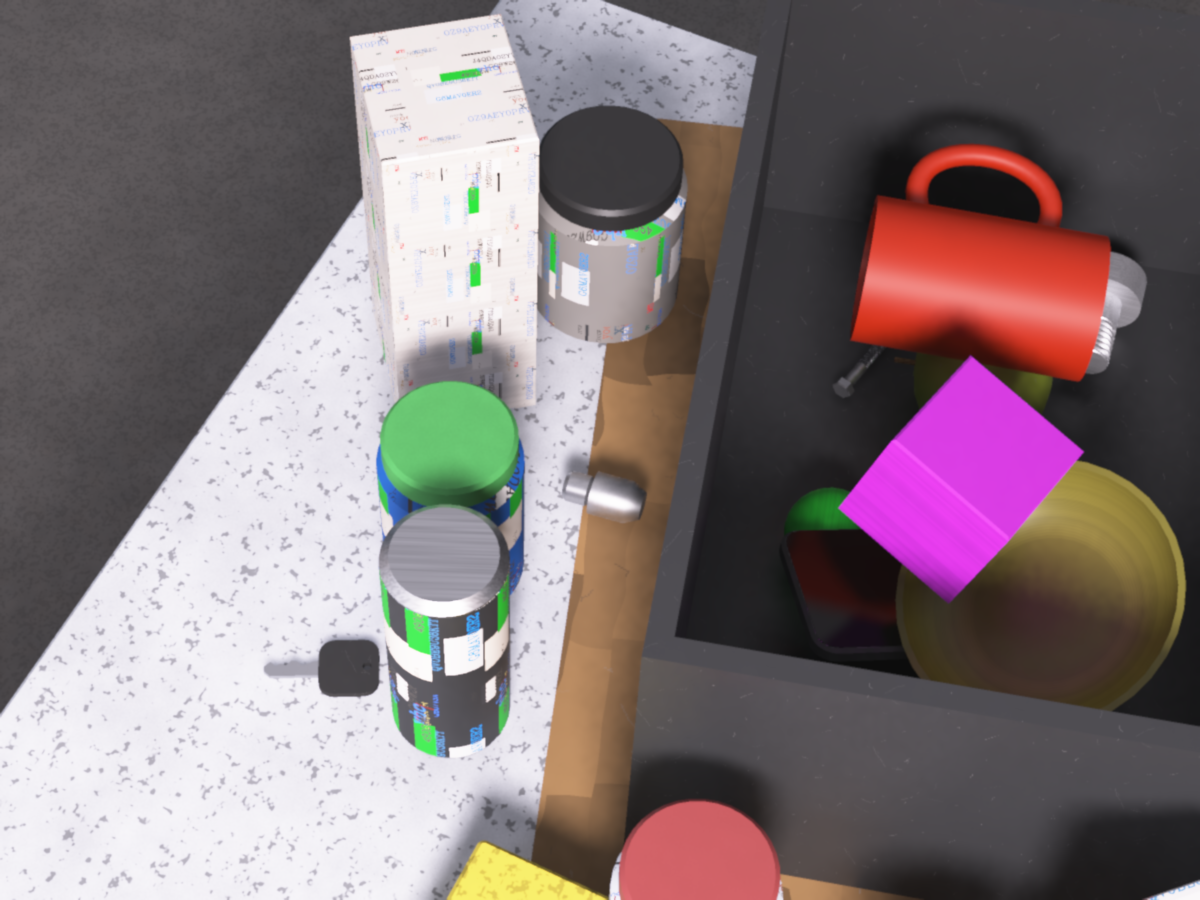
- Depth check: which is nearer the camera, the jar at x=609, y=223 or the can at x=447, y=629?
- the can
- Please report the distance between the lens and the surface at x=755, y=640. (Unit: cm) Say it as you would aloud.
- one hundred five centimetres
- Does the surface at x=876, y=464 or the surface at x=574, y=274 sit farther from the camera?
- the surface at x=574, y=274
